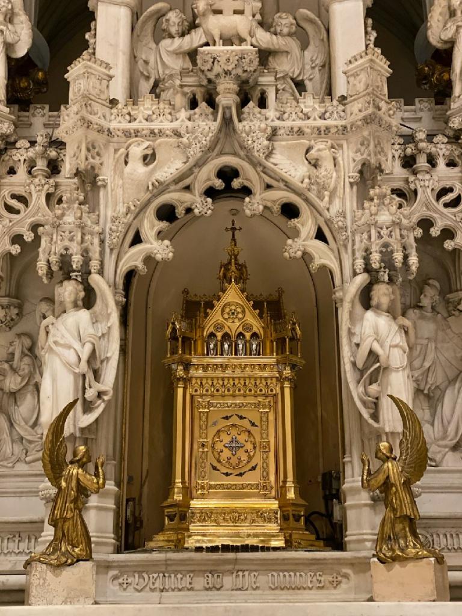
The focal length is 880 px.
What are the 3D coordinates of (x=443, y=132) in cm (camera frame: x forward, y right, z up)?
(904, 218, 179)

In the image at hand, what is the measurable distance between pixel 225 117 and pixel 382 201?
1.76 meters

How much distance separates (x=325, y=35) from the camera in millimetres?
9727

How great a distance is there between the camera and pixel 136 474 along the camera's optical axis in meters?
9.16

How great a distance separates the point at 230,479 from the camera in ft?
29.3

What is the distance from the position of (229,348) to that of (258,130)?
2320 mm

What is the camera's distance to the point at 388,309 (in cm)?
810

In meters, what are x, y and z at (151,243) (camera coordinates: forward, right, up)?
(8.35, -0.75, 0.61)

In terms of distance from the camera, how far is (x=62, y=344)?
7750 mm

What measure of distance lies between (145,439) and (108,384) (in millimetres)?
1726

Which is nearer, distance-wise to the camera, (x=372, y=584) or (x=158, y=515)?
(x=372, y=584)

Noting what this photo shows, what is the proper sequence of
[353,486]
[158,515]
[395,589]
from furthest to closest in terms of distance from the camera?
[158,515], [353,486], [395,589]

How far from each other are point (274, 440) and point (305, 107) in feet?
11.1

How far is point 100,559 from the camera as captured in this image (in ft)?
24.2

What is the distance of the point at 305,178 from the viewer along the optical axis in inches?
334

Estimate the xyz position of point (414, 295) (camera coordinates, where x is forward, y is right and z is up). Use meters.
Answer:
(8.97, 1.87, 0.13)

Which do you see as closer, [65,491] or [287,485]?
[65,491]

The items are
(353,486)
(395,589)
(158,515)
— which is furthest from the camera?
(158,515)

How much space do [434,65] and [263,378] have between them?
12.5ft

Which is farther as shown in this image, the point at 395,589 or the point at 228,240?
the point at 228,240

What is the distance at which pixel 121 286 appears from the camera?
8.28 m

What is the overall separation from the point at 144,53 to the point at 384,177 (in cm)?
314

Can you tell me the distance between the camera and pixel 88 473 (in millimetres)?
6750
